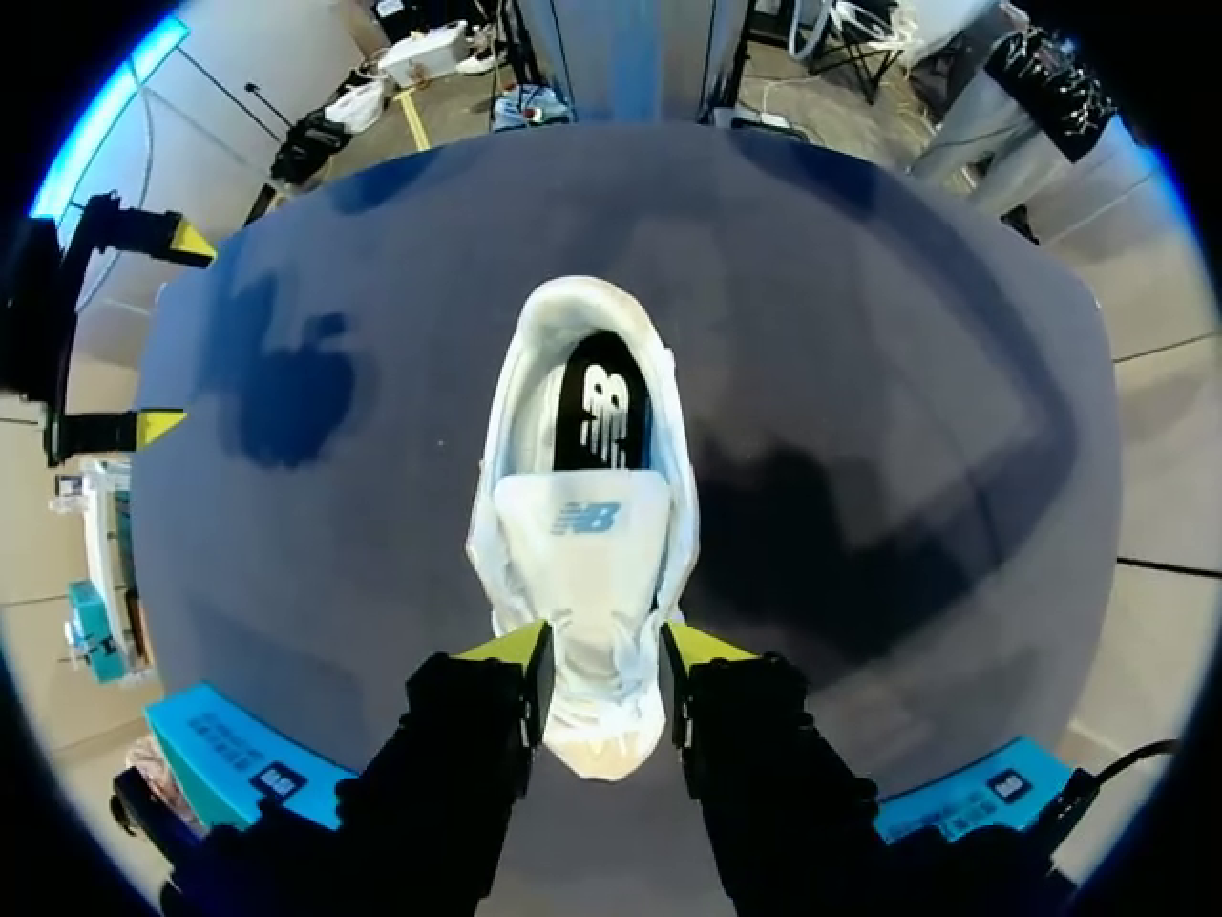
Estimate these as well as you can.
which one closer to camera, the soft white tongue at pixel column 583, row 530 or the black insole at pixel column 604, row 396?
The soft white tongue.
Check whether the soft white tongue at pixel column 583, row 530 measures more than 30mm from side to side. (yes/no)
Yes.
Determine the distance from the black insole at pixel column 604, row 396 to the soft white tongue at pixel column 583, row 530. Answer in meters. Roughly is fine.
0.08m.
